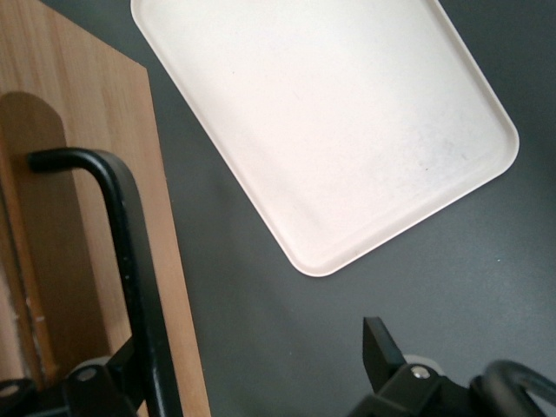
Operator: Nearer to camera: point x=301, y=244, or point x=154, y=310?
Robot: Point x=154, y=310
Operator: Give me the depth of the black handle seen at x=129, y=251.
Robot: 11.0 cm
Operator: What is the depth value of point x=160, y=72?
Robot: 38.0 cm
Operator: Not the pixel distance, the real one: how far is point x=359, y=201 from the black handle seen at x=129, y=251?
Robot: 29.7 cm
